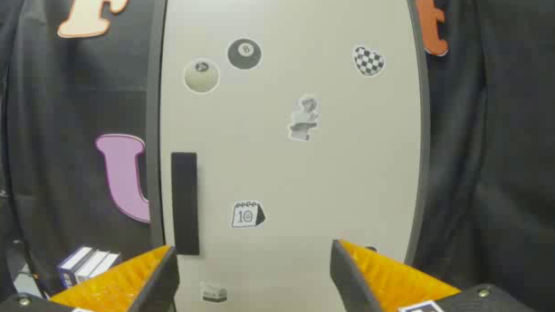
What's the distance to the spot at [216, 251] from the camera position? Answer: Estimated at 366 millimeters.
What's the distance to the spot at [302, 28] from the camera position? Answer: Estimated at 352 millimeters.
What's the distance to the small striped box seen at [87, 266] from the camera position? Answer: Estimated at 525 millimeters.
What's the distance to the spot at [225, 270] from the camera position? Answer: Estimated at 370 millimeters.
